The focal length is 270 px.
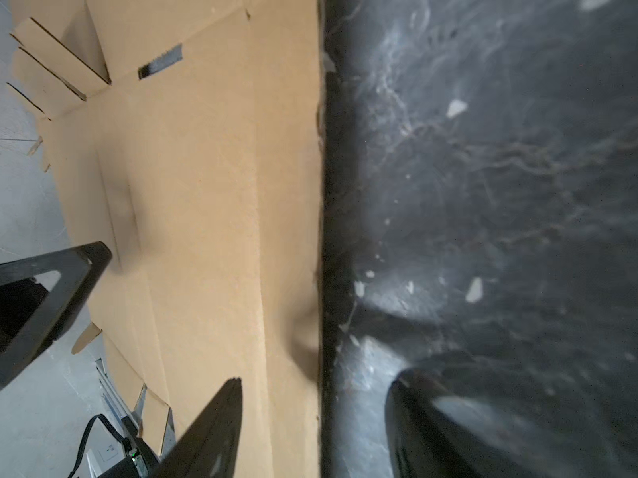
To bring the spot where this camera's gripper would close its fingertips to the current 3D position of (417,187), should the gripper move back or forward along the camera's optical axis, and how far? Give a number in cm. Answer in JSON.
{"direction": "back", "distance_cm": 1.7}

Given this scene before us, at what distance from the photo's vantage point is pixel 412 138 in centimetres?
7.6

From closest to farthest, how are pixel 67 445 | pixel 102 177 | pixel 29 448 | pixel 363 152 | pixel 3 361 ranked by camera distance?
pixel 363 152 → pixel 3 361 → pixel 102 177 → pixel 29 448 → pixel 67 445

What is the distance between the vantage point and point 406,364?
9.0cm

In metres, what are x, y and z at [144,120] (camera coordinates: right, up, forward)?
(-0.106, 0.067, 0.161)

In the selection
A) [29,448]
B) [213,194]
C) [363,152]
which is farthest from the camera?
[29,448]

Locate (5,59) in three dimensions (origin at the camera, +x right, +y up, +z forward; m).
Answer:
(-0.567, 0.307, 0.474)

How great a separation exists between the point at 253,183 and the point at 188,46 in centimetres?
6.8

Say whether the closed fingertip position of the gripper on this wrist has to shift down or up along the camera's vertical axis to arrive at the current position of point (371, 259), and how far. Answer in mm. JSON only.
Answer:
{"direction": "up", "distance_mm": 44}

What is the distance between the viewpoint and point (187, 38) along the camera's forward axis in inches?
4.67

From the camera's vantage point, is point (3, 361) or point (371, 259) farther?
point (3, 361)

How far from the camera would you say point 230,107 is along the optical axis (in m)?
0.109

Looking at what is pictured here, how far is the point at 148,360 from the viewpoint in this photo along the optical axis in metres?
0.257

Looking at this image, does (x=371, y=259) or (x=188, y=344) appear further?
(x=188, y=344)

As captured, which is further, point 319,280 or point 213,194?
point 213,194

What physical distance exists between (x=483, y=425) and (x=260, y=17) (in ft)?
0.456

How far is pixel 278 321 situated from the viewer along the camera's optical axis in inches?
4.87

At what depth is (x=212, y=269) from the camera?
0.464 ft

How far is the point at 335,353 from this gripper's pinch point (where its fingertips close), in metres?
0.019

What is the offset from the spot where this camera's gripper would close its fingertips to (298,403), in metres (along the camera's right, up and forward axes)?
(-0.007, -0.022, 0.032)

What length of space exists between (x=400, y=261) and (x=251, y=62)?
0.275ft

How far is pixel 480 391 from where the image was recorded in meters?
0.076

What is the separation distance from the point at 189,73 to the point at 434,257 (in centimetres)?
12.9

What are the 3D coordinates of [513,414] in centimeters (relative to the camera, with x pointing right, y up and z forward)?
(5.2, -4.4, 7.2)

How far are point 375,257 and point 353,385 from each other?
5.2 centimetres

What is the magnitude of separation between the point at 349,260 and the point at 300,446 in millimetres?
98

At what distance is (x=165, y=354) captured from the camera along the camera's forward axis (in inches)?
8.58
